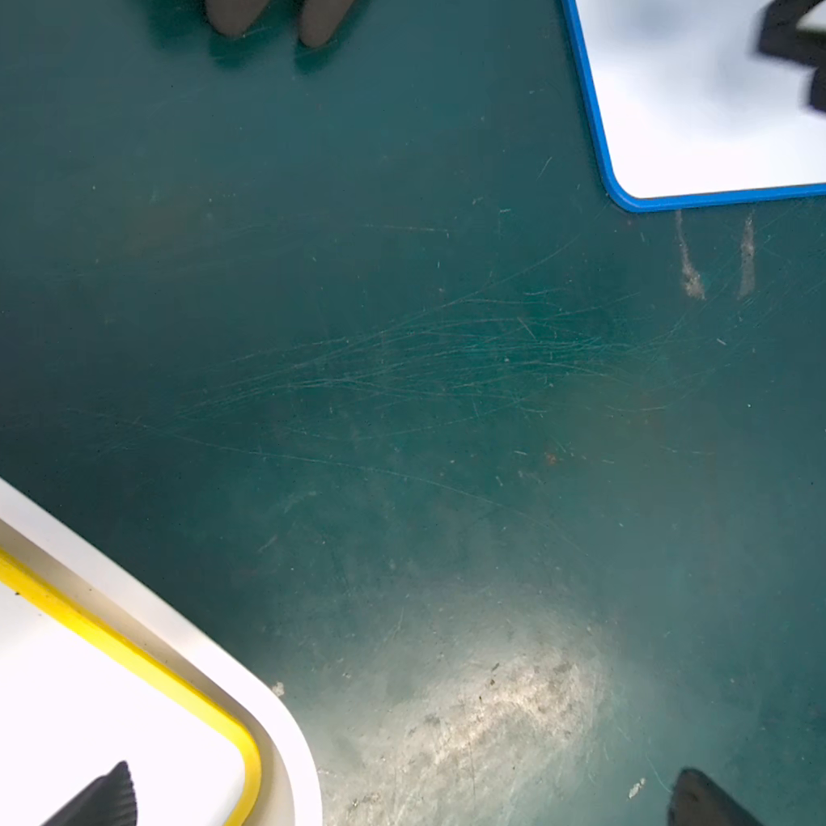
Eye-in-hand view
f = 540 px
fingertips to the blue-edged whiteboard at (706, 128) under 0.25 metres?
No

